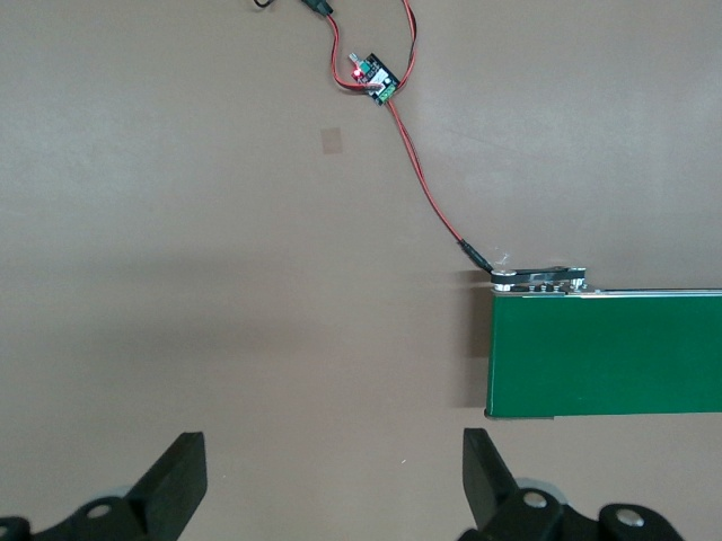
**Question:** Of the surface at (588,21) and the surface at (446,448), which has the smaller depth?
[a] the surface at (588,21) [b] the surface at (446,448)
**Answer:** a

